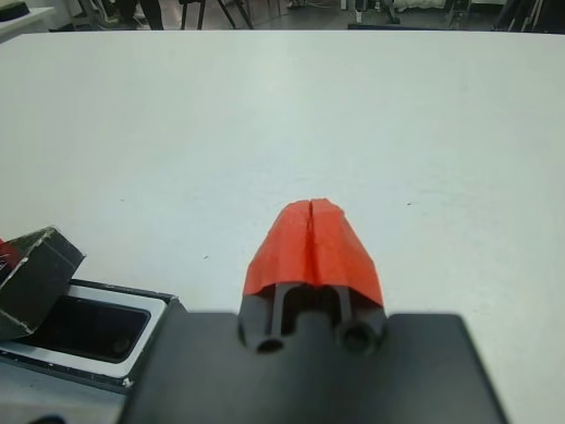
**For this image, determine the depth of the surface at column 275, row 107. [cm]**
37.3 cm

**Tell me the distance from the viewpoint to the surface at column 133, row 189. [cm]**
29.1 cm

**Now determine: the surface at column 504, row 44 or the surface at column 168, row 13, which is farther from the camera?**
the surface at column 168, row 13

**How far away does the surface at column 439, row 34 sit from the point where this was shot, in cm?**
49.2 cm

